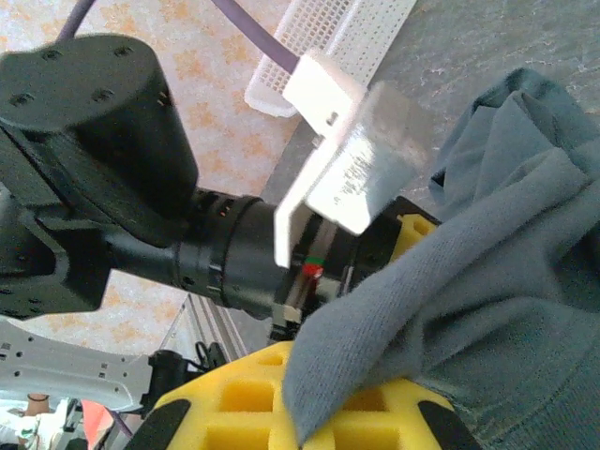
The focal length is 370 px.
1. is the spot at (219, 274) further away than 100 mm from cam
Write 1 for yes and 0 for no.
1
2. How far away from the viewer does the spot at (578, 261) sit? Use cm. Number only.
21.1
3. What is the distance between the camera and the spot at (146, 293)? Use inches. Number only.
31.5
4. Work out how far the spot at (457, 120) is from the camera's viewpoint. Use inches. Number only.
16.2
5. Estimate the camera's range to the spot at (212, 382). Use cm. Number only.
7.1
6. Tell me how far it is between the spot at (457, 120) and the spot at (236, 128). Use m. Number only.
0.468
